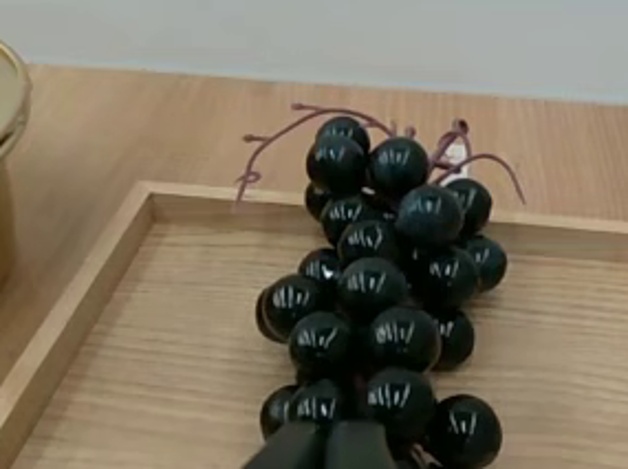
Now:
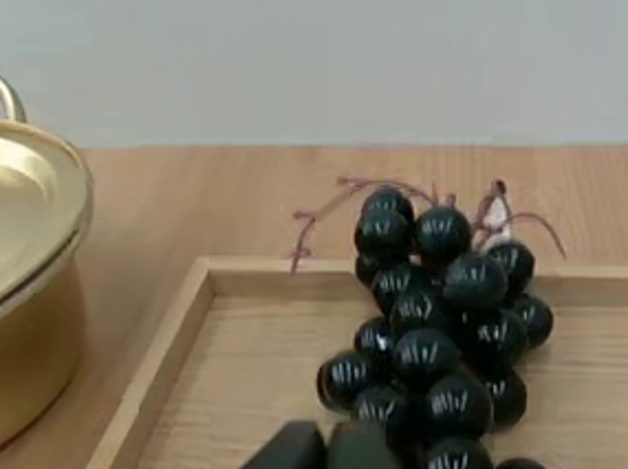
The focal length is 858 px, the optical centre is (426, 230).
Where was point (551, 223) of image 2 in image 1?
[511, 168]
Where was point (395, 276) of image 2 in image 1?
[346, 206]
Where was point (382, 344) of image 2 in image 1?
[327, 274]
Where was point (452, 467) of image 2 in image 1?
[393, 398]
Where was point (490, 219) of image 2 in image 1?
[449, 156]
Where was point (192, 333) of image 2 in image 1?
[128, 256]
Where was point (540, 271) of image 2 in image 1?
[497, 216]
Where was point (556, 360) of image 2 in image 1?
[506, 306]
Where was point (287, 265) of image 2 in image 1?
[233, 193]
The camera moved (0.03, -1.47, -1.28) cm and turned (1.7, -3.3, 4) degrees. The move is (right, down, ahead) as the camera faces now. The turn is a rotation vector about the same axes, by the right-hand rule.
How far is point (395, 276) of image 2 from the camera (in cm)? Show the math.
Match in image 1: (346, 206)
Lens distortion: small
Without the rotation = (346, 206) rotated by (-1.7, 3.3, -4) degrees = (395, 235)
Shift in y = 235 - 276 = -41 px
Pixels from centre = 235 - 230 = 5 px
Depth = (focal length * move down - pixels from centre * move ahead) / shift = (858 * (-1.47) - 5 * (-1.28)) / (-41) = (-1261.26 - (-6.4)) / (-41) = -1254.86 / (-41) = 30.6 cm
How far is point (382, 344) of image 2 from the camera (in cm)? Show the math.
Match in image 1: (327, 274)
Lens distortion: small
Without the rotation = (327, 274) rotated by (-1.7, 3.3, -4) degrees = (381, 304)
Shift in y = 304 - 344 = -40 px
Pixels from centre = 304 - 230 = 74 px
Depth = (focal length * move down - pixels from centre * move ahead) / shift = (858 * (-1.47) - 74 * (-1.28)) / (-40) = (-1261.26 - (-94.72)) / (-40) = -1166.54 / (-40) = 29.2 cm
